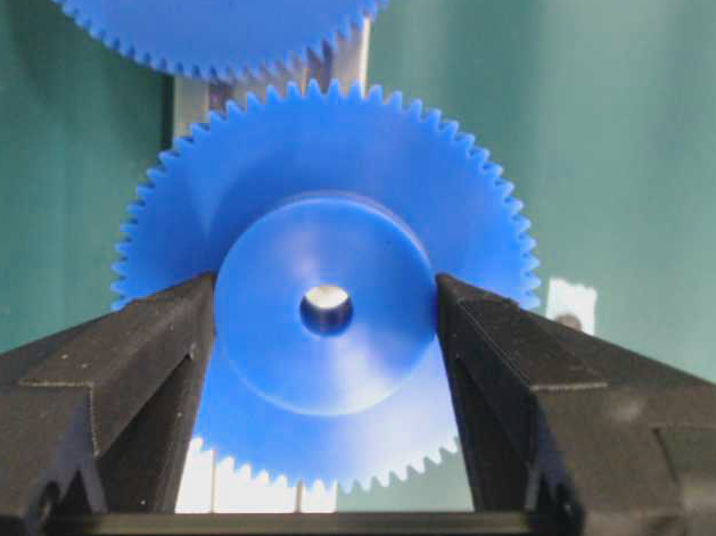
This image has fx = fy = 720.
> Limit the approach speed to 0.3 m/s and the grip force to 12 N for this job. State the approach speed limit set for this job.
0.3 m/s
> The spot at (323, 281) and pixel (30, 469): distance? Roughly is fine.
9 cm
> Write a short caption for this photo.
A gripper's two dark fingers close around the raised hub of a blue gear above a green surface.
> Distance of pixel (605, 274) relative to pixel (312, 483)? Roughly is fine.
13 cm
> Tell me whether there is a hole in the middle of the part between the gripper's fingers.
Yes, there is.
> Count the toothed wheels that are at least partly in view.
Two toothed wheels are in view.
